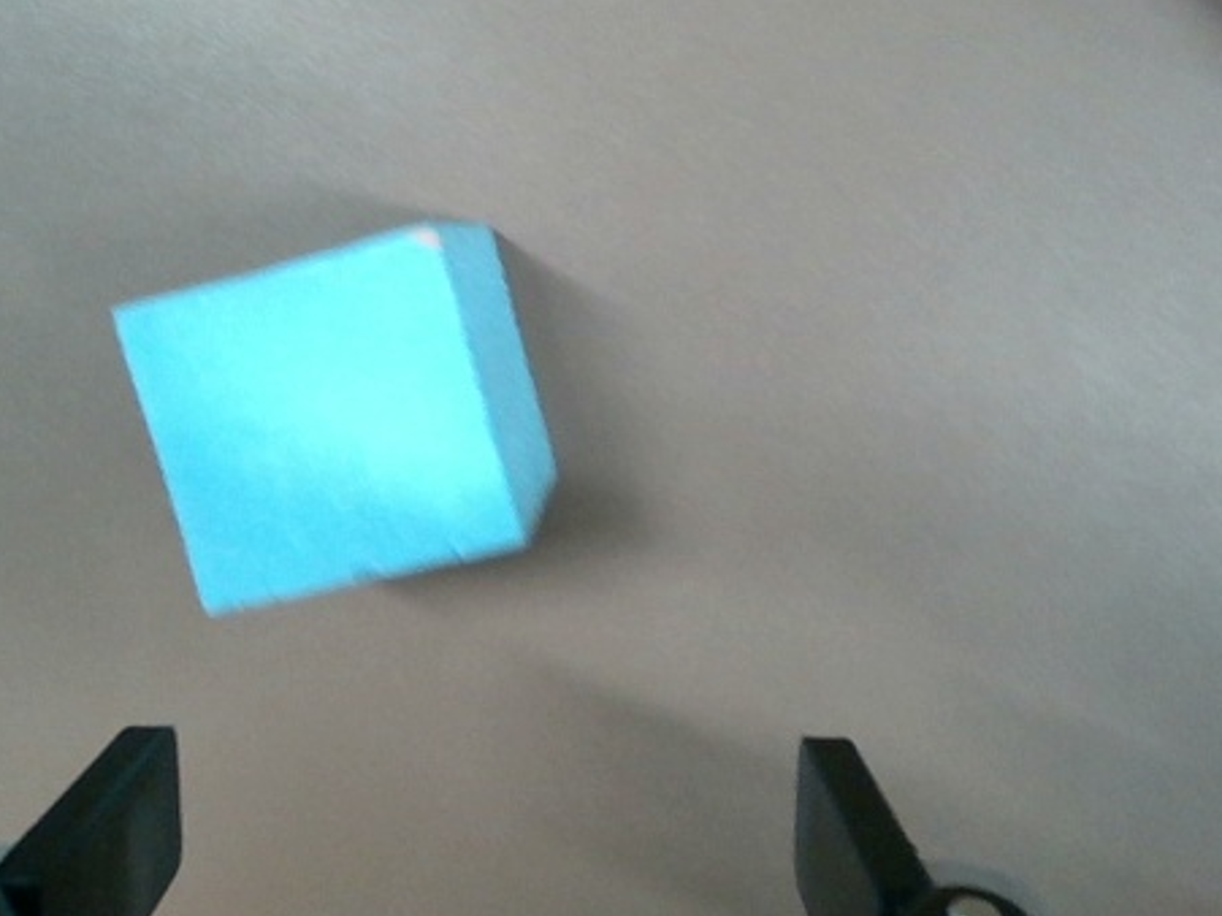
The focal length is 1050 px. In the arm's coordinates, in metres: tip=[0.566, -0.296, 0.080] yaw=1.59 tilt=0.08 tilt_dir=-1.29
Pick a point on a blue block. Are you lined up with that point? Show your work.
Blue block: pixel (340, 405)
Where the gripper would land: (542, 615)
Error right in the image ≈ -0.029 m
Error up in the image ≈ 0.058 m
Image right, in the arm's axes = (cos(yaw), sin(yaw)) = (cos(1.59), sin(1.59)) = (-0.019, 1.000)
Image up, in the arm's axes = (-sin(yaw), cos(yaw)) = (-1.000, -0.019)
Move = error right × image right + error up × image up = -0.029 × (-0.019, 1.000) + 0.058 × (-1.000, -0.019) = (-0.057, -0.030) m
New position = tip + move = (0.566, -0.296) + (-0.057, -0.030) = (0.509, -0.326) m
Distance to move = √((-0.057)² + (-0.030)²) = 0.064 m
Lined up (within 0.02 m)? 0.064 ≥ 0.02, so no
